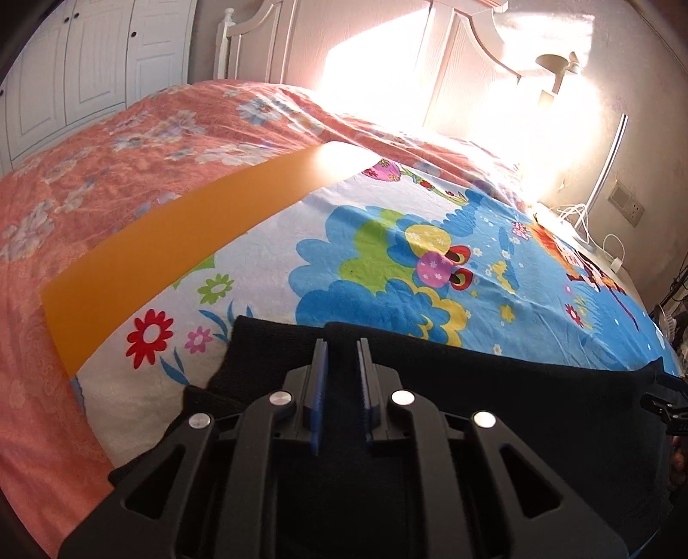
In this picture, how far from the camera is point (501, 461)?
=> 4.5 cm
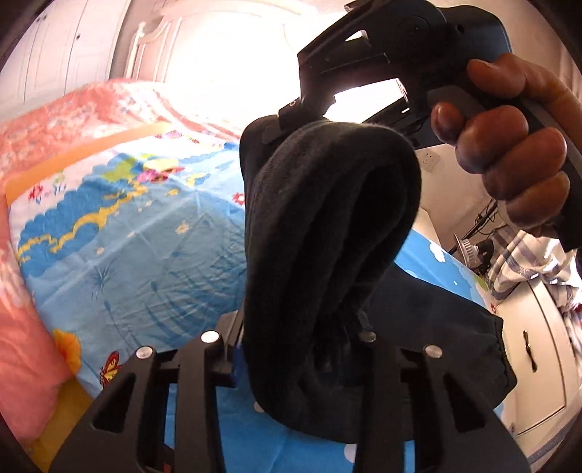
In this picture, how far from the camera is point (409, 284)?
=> 31.9 cm
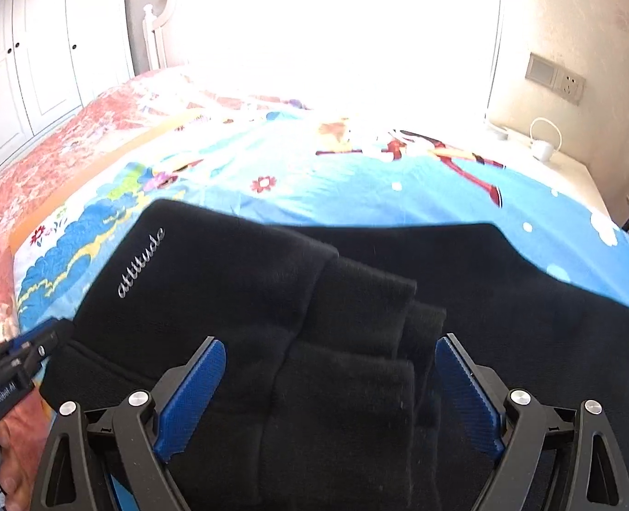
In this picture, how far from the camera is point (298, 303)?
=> 16.5 cm
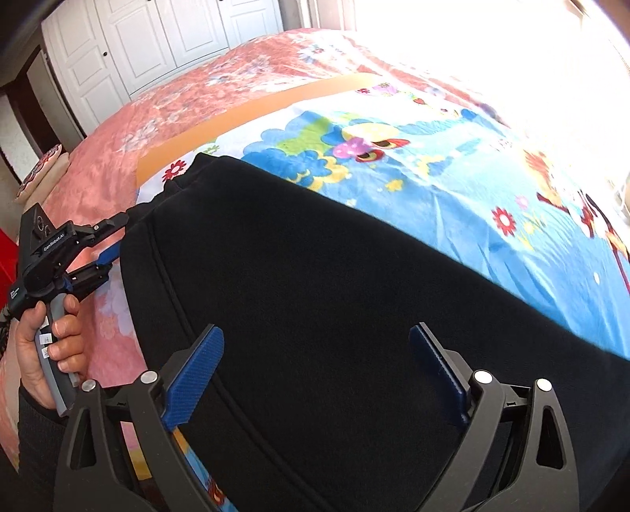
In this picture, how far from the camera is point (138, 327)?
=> 15.9 cm
